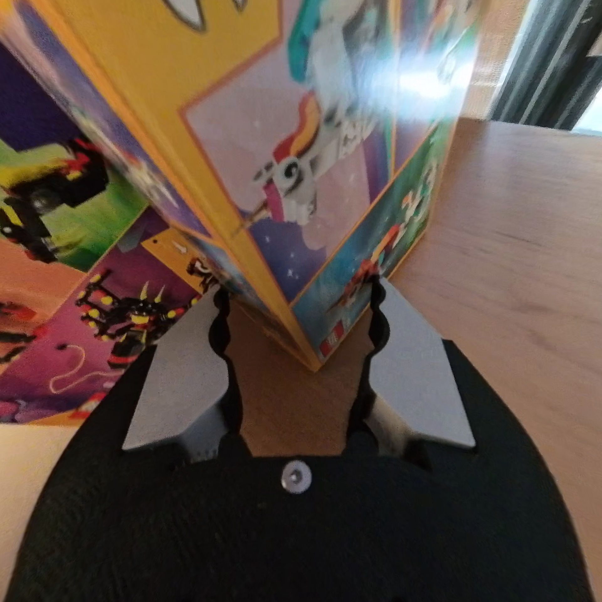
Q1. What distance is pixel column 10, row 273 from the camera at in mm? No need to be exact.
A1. 96 mm

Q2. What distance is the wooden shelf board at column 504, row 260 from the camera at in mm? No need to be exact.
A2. 172 mm

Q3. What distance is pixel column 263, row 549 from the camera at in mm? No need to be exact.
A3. 41 mm

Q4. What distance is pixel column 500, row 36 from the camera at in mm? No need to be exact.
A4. 219 mm

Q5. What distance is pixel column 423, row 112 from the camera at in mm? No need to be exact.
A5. 96 mm

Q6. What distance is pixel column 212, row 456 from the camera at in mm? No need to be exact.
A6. 72 mm

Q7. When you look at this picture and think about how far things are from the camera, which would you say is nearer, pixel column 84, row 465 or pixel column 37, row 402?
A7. pixel column 84, row 465

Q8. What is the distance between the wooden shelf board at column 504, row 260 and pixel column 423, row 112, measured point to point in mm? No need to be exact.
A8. 128 mm

